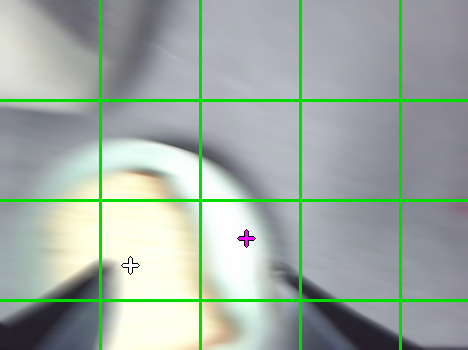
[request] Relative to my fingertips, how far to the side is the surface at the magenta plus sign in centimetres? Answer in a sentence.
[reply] In the left-right direction, the surface at the magenta plus sign is displaced from the claw by 3.8 centimetres right.
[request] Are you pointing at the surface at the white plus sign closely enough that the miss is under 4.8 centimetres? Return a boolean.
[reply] False
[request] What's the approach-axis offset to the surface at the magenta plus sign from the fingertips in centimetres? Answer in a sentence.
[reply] In the gripper's forward direction, the gap from the tips to the surface at the magenta plus sign measures 12.6 centimetres.
